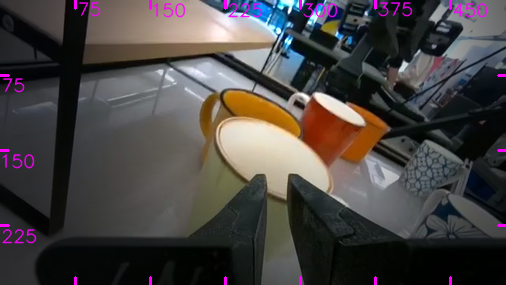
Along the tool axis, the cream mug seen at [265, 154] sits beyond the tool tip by 77mm.
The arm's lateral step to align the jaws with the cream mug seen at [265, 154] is 3mm left.
